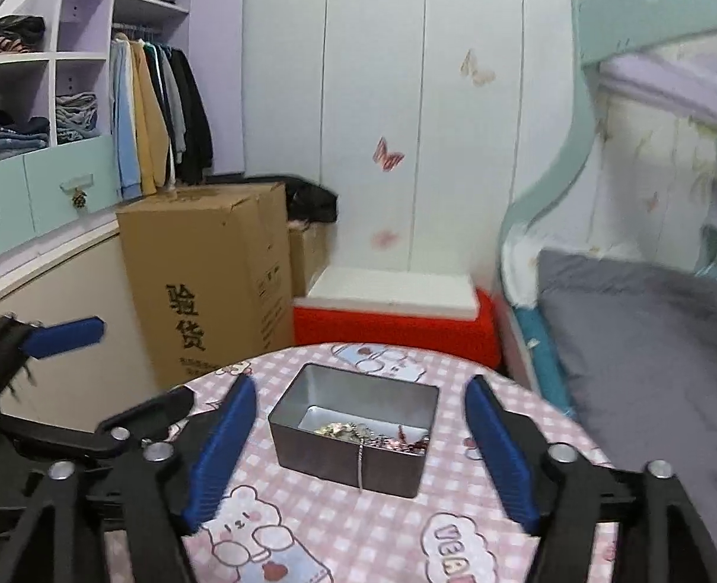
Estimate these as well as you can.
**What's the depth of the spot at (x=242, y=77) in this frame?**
131 centimetres

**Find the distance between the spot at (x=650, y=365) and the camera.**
72 centimetres

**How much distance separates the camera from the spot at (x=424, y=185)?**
141 centimetres

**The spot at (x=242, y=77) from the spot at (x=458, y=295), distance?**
126 centimetres

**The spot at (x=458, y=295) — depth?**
136 centimetres

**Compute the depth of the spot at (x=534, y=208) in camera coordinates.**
133 centimetres

